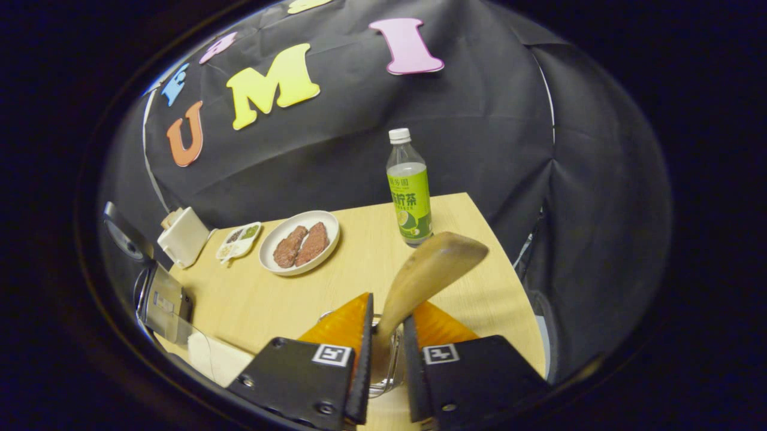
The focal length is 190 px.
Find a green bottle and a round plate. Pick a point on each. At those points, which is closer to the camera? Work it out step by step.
Green bottle: at (405, 165), depth ≈ 26.5 cm
Round plate: at (304, 220), depth ≈ 47.1 cm
Compare the depths: 26.5 < 47.1
Answer: green bottle
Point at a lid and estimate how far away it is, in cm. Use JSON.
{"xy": [400, 133], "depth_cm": 24.4}
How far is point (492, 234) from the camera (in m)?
0.32
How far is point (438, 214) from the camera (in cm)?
41.1
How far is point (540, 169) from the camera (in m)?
0.49
